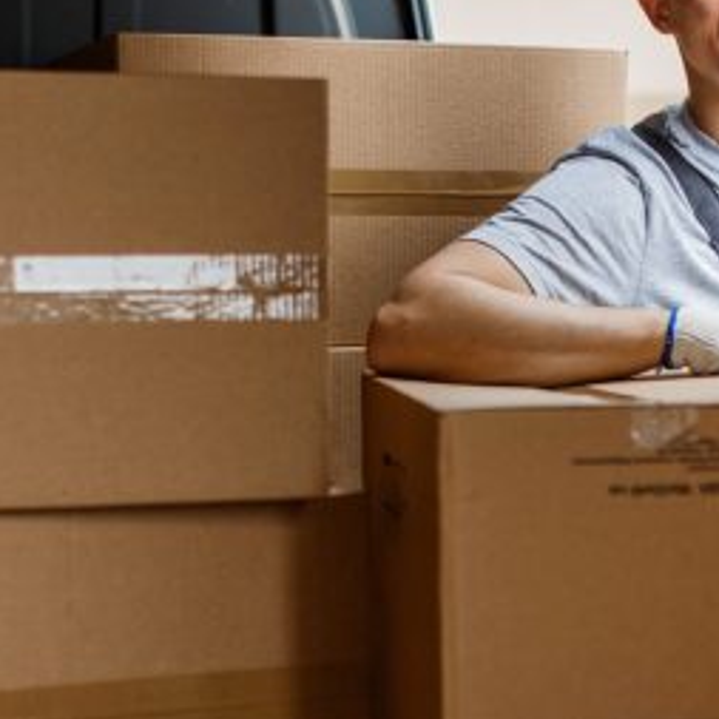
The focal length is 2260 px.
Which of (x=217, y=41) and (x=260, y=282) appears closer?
(x=260, y=282)

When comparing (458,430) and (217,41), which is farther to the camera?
(217,41)

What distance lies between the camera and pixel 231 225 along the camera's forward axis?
1.81 meters

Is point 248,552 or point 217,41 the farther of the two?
point 217,41

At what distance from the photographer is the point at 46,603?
1.79 meters

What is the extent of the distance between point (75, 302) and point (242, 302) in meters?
0.13

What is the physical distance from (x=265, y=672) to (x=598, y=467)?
0.41 m

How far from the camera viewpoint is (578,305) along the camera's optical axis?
2.16 meters

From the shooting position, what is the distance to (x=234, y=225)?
5.95 ft

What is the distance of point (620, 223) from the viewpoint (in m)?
2.43

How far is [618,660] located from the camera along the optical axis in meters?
1.58

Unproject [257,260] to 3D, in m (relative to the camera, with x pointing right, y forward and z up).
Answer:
(-0.08, 1.81, 0.08)

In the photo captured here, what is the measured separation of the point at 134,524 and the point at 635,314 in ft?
1.82

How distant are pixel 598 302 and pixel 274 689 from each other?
682mm

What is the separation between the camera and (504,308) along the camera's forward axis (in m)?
2.15

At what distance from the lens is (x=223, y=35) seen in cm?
253

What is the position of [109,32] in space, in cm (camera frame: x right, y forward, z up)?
(-29, 265, 37)

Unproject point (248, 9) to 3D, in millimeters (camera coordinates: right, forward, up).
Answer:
(-130, 2725, 413)

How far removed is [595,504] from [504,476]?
0.07 m

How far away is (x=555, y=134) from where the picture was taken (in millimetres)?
2541

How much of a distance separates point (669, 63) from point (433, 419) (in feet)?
37.6
